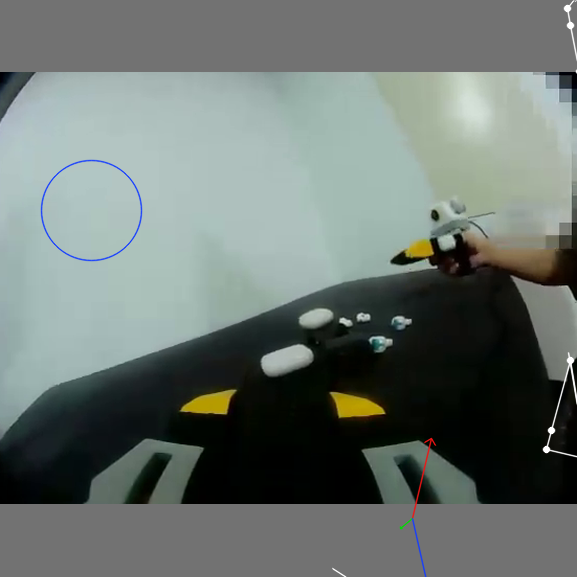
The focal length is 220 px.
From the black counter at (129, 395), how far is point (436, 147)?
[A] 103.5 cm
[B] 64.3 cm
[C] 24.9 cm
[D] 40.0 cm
A
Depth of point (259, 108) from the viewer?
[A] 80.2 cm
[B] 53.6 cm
A
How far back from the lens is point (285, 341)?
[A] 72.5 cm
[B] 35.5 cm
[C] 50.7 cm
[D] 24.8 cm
B
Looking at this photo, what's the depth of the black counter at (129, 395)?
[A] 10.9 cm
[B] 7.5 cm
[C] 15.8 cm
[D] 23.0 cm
D
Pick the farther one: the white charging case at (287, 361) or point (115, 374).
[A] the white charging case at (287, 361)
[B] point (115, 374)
B
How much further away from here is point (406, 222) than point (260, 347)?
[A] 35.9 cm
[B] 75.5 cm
A
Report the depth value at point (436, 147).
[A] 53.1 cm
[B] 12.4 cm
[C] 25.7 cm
A
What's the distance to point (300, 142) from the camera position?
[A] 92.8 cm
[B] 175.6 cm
A
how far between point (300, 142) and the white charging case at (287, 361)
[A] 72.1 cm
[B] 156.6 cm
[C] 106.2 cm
C
